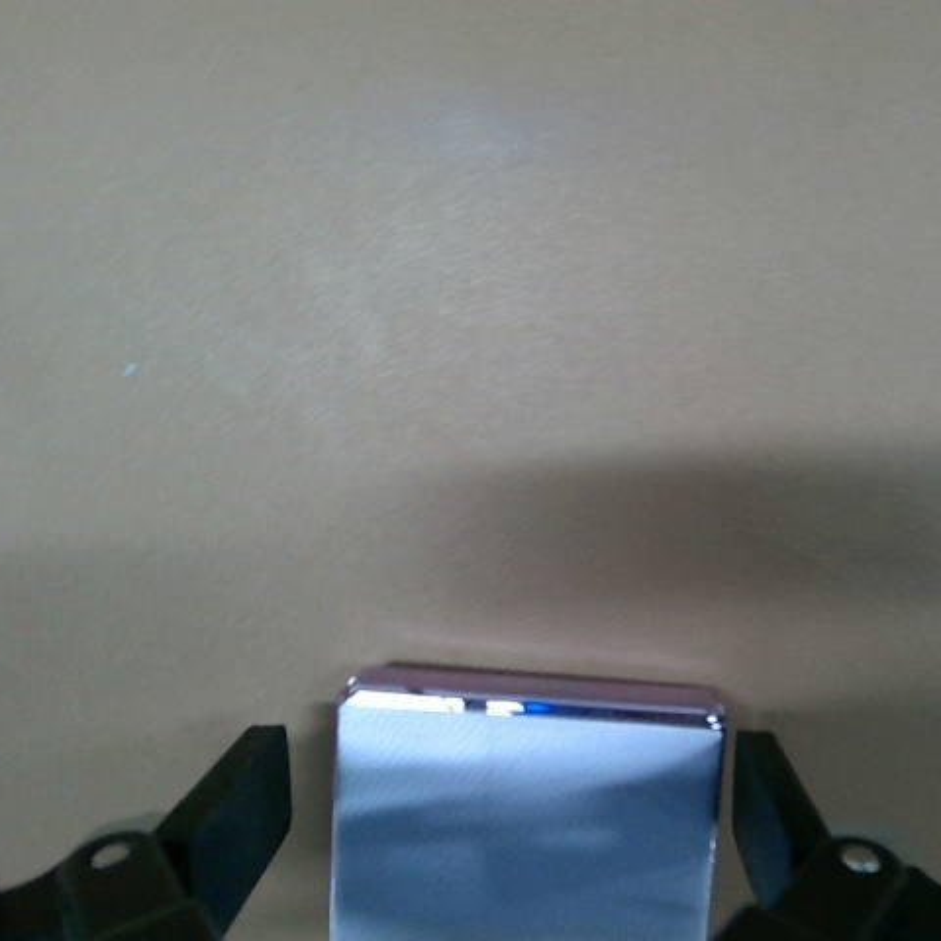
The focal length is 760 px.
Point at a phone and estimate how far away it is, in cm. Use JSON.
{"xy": [514, 804], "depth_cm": 14.4}
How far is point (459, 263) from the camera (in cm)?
15.3
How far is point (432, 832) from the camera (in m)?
0.145
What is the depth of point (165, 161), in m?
0.155
